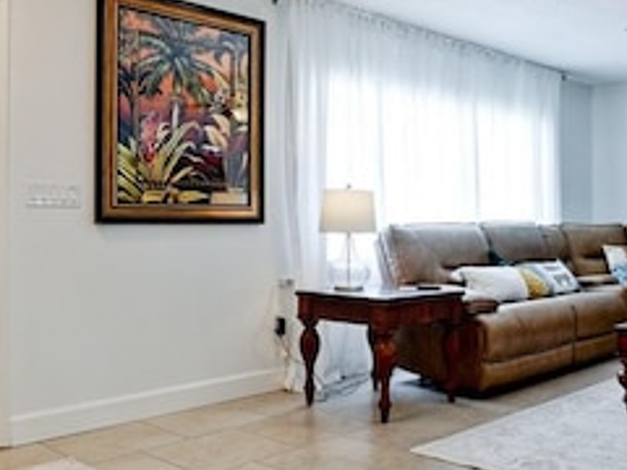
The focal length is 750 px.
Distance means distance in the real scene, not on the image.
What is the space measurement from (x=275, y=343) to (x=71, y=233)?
1.33 meters

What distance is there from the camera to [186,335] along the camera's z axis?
4.21 m

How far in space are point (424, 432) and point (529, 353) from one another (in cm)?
107

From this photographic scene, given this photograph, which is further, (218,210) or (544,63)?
(544,63)

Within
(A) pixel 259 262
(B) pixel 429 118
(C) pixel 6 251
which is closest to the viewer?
(C) pixel 6 251

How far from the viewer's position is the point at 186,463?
10.8ft

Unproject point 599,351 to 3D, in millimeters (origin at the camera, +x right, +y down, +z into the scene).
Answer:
(1960, 801, 4864)

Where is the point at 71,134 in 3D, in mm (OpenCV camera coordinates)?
(-1119, -486, 3848)

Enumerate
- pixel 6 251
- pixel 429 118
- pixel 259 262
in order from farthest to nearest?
pixel 429 118
pixel 259 262
pixel 6 251

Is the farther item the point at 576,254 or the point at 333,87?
the point at 576,254

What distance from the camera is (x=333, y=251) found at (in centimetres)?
485

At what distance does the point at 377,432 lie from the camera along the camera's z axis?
3.59 m

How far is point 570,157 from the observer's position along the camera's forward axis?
6869 mm

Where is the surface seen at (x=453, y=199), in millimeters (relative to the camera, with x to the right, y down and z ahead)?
(1067, -265, 5526)

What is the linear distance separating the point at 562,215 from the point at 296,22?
3453mm

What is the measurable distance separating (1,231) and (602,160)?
18.0ft

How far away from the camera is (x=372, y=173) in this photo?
4.99 m

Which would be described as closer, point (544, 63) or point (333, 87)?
point (333, 87)

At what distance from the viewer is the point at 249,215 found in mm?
4414

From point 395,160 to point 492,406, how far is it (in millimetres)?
1930

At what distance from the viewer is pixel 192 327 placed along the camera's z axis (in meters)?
4.23

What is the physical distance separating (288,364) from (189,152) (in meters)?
1.37

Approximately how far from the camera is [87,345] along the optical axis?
12.8ft
